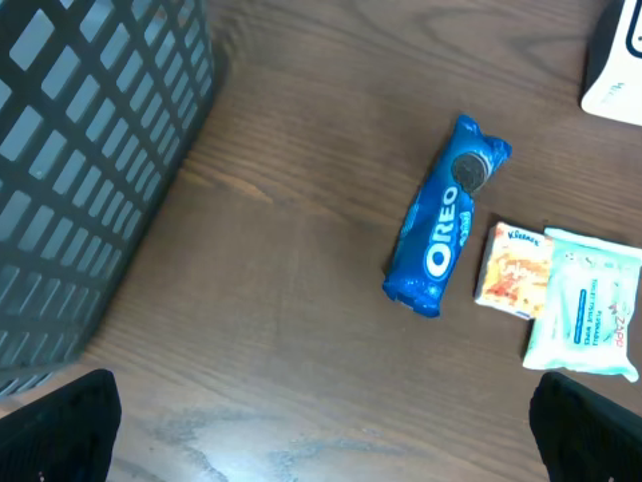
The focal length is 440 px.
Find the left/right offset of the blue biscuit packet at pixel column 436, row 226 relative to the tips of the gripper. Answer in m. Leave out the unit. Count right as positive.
0.100
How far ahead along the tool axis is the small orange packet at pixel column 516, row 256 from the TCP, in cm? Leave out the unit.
25.6
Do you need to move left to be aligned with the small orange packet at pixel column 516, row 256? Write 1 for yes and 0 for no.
0
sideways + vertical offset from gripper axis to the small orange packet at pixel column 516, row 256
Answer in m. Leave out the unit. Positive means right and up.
[0.165, -0.102]
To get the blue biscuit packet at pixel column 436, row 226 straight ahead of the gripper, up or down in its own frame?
down
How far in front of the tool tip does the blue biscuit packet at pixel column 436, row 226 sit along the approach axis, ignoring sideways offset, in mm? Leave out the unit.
277
